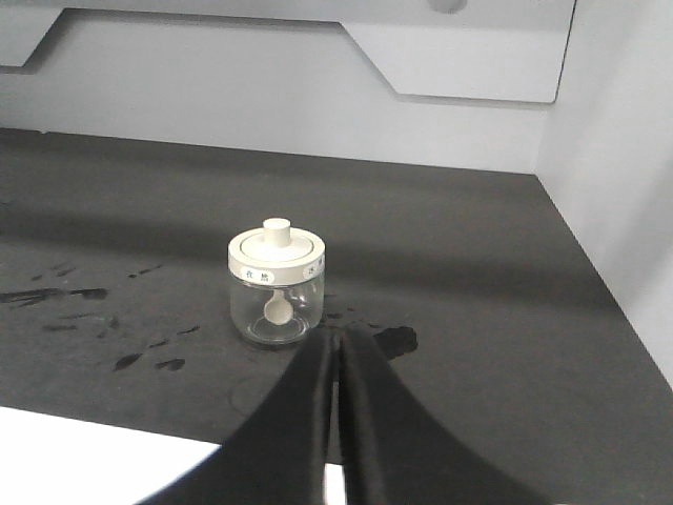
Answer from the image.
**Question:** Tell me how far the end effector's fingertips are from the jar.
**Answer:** 29.3 centimeters

